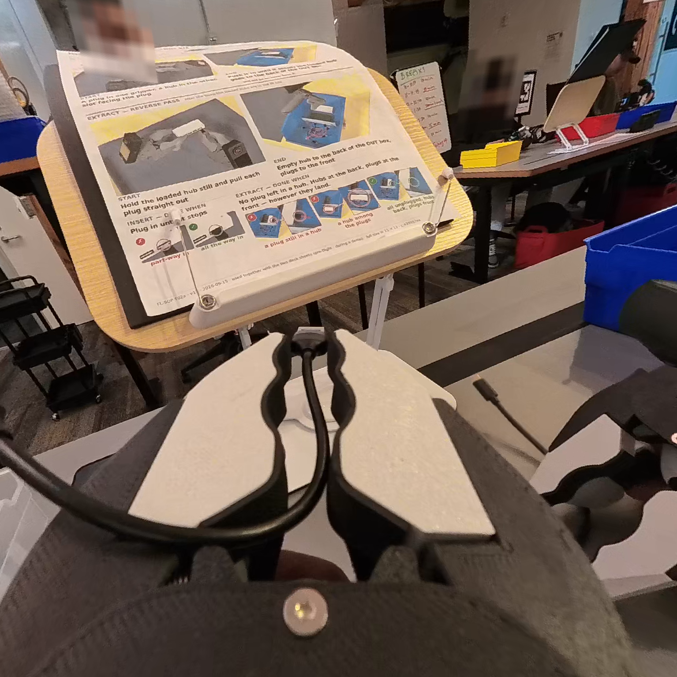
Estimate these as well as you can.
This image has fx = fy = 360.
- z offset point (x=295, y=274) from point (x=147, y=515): 20 centimeters
